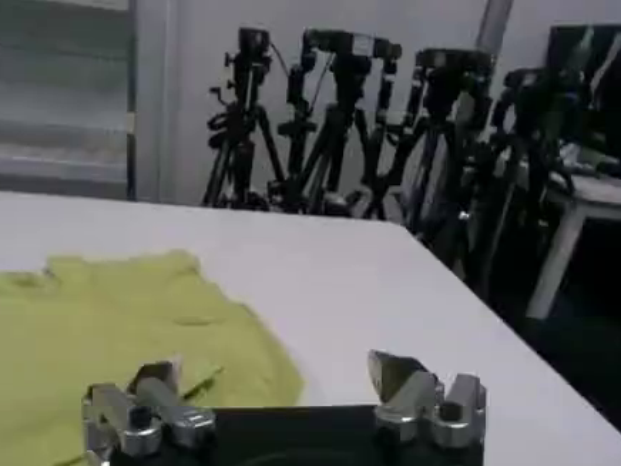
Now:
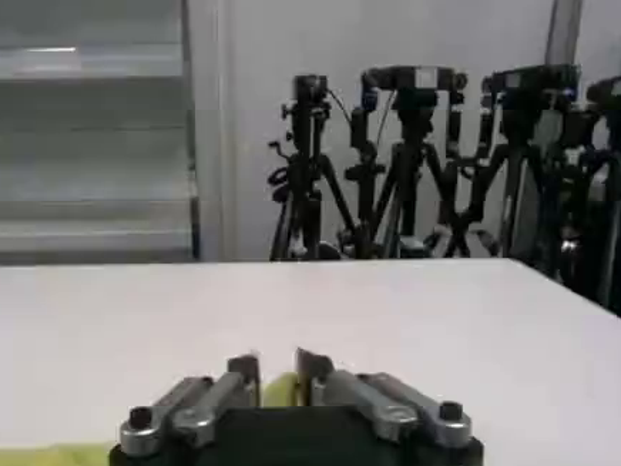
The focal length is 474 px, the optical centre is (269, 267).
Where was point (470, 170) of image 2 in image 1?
[395, 137]
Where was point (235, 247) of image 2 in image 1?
[169, 186]
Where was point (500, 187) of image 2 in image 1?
[418, 156]
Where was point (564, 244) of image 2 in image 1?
[461, 214]
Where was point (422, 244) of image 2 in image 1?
[343, 201]
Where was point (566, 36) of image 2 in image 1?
[497, 22]
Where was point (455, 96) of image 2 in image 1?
[388, 66]
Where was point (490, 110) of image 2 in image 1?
[420, 83]
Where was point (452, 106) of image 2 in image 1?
[385, 75]
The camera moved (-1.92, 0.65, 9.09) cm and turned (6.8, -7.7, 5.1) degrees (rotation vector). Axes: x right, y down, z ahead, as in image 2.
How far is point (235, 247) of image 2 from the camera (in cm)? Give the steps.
Same point in image 1: (169, 186)
Lens distortion: small
Without the rotation = (169, 186) rotated by (-6.8, 7.7, -5.1) degrees = (231, 250)
Shift in x = 231 − 235 = -4 px, too small to triangulate
Depth ≈ 159.8 cm
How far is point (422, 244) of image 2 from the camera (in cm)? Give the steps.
Same point in image 1: (343, 201)
Lens distortion: small
Without the rotation = (343, 201) rotated by (-6.8, 7.7, -5.1) degrees = (405, 247)
Shift in x = 405 − 422 = -17 px
Pixels from centre = 405 − 269 = 136 px
Depth = (focal length × move right − pixels from centre × move ahead) / shift = (474 × (-1.92) − 136 × 9.09) / (-17) = (-910.08 − 1236.24) / (-17) = -2146.32 / (-17) = 126.3 cm
